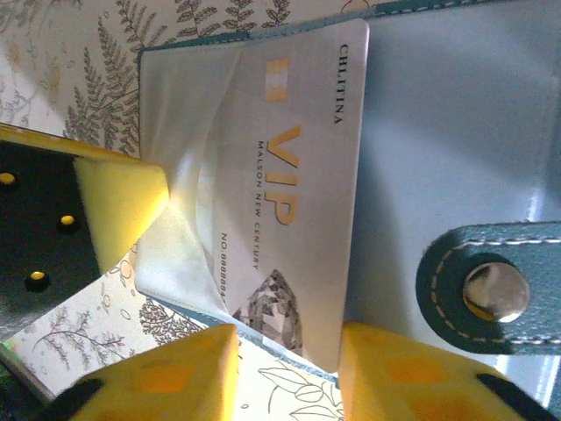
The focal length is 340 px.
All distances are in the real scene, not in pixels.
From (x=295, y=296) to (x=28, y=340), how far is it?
237mm

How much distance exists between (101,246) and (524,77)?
11.1 cm

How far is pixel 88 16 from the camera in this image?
0.561ft

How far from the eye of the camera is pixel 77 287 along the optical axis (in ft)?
0.314

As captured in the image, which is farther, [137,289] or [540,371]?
[137,289]

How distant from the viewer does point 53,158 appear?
0.084m

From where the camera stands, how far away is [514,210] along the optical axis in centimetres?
7.0

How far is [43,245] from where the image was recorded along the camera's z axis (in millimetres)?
87

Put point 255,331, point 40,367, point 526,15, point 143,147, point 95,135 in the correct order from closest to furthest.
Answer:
1. point 526,15
2. point 255,331
3. point 143,147
4. point 95,135
5. point 40,367

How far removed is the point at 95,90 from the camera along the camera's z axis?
170mm

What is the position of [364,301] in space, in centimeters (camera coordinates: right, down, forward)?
(2.1, 2.4, 8.9)

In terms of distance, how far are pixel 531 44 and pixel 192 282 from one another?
117 millimetres

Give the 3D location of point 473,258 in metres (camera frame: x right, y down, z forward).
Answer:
(0.041, 0.010, 0.074)

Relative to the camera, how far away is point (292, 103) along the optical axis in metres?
0.088

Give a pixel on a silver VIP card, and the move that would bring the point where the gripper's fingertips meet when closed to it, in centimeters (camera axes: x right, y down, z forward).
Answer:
(298, 194), offset (0.3, -4.0, -0.4)

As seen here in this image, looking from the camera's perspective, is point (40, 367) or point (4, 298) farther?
point (40, 367)

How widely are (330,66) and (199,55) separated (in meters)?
0.059

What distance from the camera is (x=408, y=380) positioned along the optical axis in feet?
0.216
